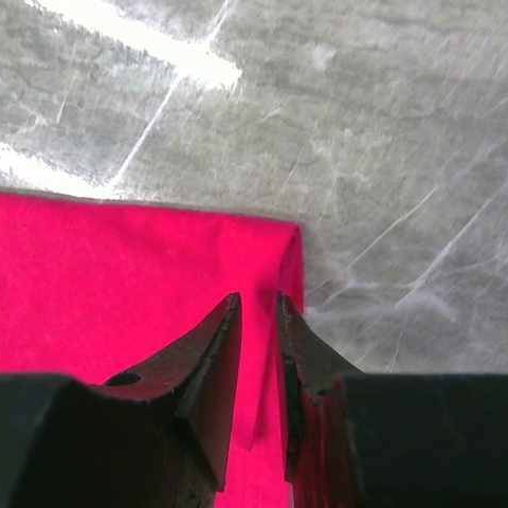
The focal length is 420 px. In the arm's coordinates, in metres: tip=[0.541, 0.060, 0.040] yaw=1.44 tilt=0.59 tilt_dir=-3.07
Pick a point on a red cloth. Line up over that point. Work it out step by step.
Red cloth: at (76, 290)
Going straight down, the gripper lands at: (264, 285)
Gap right in the image ≈ -0.083 m
Gap up in the image ≈ -0.007 m
Image right, in the arm's axes = (cos(yaw), sin(yaw)) = (cos(1.44), sin(1.44)) = (0.130, 0.991)
Image up, in the arm's axes = (-sin(yaw), cos(yaw)) = (-0.991, 0.130)
Move = gap right × image right + gap up × image up = -0.083 × (0.130, 0.991) + (-0.007) × (-0.991, 0.130) = (-0.004, -0.083) m
Target = tip + move = (0.541, 0.060) + (-0.004, -0.083) = (0.537, -0.023) m
Distance to move = √((-0.004)² + (-0.083)²) = 0.083 m
Lined up before moving (within 0.02 m)? 0.083 ≥ 0.02, so no
